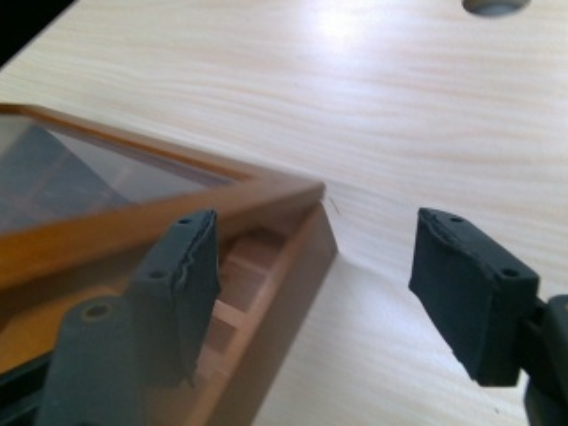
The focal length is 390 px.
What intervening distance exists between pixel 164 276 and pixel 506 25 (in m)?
0.327

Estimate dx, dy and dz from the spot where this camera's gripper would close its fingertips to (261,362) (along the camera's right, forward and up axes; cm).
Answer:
(-1.9, 7.3, -6.4)

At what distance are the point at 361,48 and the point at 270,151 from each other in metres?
0.123

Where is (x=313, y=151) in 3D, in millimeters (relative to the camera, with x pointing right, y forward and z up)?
(21, 276, 44)

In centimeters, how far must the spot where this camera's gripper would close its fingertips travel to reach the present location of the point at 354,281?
11.4

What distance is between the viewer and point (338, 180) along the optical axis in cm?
25.7

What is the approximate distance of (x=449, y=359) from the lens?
18.4 cm

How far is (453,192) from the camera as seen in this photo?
229 mm

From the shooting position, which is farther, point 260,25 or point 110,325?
point 260,25

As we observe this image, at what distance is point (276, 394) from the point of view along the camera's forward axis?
0.645 feet

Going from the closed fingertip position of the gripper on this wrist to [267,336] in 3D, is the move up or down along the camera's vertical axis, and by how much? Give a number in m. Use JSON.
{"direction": "down", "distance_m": 0.050}

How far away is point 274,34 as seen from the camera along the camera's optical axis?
0.368 metres

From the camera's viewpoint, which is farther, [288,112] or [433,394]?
[288,112]

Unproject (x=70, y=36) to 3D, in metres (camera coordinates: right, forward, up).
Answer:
(-0.278, 0.496, 0.230)

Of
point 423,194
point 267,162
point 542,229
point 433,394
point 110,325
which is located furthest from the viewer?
point 267,162

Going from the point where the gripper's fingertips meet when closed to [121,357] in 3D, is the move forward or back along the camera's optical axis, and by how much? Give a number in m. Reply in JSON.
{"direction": "back", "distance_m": 0.057}

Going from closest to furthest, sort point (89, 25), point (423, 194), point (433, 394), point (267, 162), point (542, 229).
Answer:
1. point (433, 394)
2. point (542, 229)
3. point (423, 194)
4. point (267, 162)
5. point (89, 25)

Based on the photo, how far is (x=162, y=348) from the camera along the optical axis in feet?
0.227

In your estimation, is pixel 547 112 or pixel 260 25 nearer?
pixel 547 112

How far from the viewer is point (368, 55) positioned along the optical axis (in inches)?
12.39

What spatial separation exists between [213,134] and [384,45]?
0.518 feet

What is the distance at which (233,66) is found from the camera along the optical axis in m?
0.360

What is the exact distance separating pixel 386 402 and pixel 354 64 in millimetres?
248

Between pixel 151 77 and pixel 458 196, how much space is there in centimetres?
31.5

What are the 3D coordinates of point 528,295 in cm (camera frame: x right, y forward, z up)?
(4.1, 6.5, -1.4)

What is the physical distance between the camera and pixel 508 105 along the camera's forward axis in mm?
250

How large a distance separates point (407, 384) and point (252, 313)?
8.2cm
